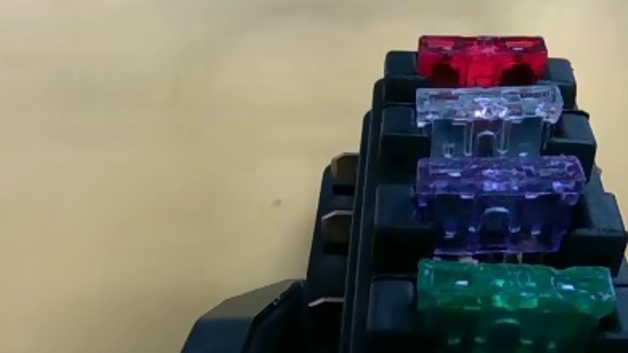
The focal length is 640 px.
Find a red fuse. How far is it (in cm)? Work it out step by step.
Position in the image: (482, 58)
Endpoints: (418, 61), (546, 61)
Apparent size = 546 − 418 = 128 px
Physical size ≈ 2.1 cm
Depth = focal length × physical size / apparent size = 640 × 2.1 / 128 = 10.5 cm
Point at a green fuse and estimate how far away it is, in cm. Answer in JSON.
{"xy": [514, 307], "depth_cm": 6.5}
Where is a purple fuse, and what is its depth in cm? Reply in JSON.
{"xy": [501, 194], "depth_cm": 7.5}
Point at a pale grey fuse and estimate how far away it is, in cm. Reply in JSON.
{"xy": [489, 113], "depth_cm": 8.7}
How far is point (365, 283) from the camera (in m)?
0.077
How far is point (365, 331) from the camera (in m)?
0.072
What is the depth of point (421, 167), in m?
0.077
